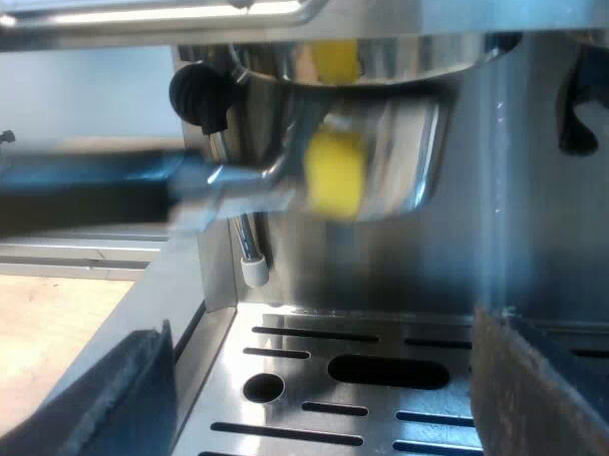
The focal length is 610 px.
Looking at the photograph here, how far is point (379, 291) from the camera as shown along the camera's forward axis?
316 millimetres

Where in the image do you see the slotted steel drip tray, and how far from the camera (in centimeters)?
(309,390), 28.0 centimeters

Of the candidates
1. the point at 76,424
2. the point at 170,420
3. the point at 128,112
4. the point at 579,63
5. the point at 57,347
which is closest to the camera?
the point at 76,424

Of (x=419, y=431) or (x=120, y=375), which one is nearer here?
(x=120, y=375)

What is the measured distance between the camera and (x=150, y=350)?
3.93 inches

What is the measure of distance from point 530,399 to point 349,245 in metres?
0.22

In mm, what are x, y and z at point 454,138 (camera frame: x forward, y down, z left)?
(273, -40, -67)

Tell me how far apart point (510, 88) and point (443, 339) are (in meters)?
0.12

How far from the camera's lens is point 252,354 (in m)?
0.30

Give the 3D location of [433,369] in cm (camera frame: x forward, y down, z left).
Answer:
(28.7, 6.7, -6.1)

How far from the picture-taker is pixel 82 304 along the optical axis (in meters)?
0.46

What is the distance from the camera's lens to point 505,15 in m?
0.14

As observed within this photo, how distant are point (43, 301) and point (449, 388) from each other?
12.84 inches

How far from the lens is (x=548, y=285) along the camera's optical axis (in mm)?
295

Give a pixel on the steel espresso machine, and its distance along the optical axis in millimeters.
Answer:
(545, 219), 281 millimeters

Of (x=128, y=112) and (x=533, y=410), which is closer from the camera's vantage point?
(x=533, y=410)

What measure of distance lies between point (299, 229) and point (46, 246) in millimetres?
271

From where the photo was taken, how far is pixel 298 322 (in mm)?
323

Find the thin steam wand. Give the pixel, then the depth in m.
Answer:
[246,245], 0.312 m

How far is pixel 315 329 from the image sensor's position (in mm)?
317
